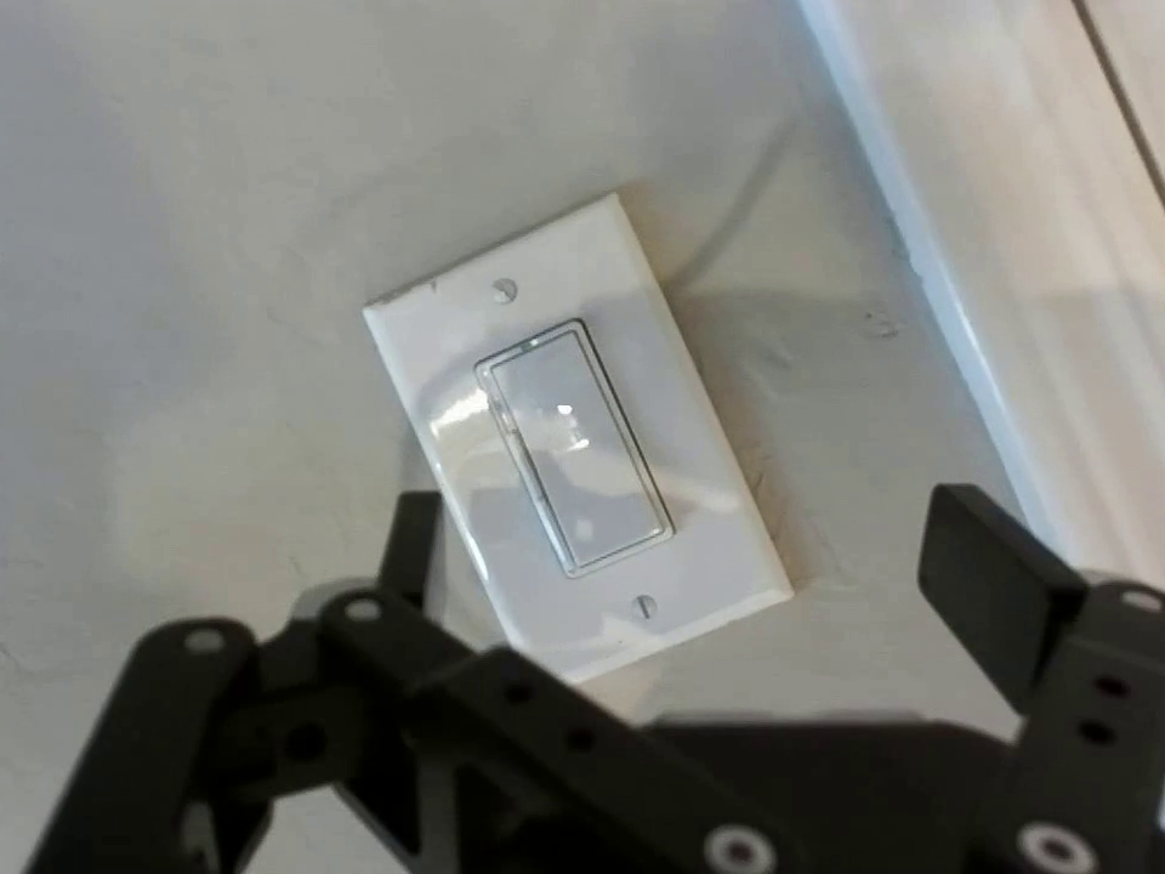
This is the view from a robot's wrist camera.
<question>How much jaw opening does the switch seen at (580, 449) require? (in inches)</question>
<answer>A gripper closing on the switch seen at (580, 449) needs an opening of about 1.3 in.</answer>
